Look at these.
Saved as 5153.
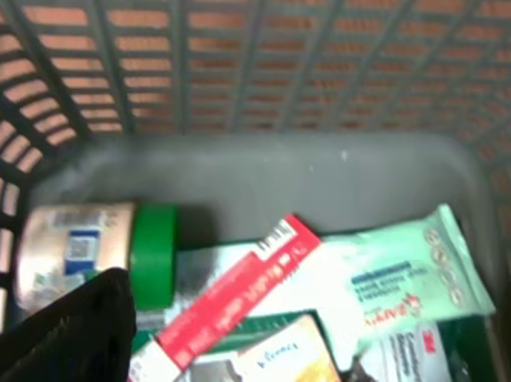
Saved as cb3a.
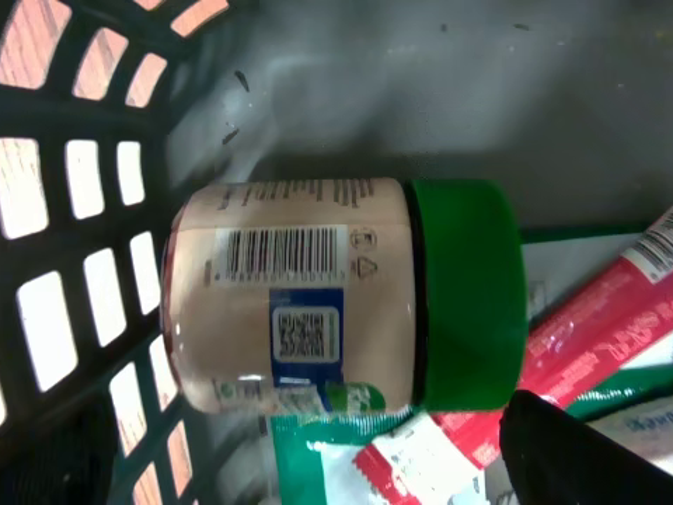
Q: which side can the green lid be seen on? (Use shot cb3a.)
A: right
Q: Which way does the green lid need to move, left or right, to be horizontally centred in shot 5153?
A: right
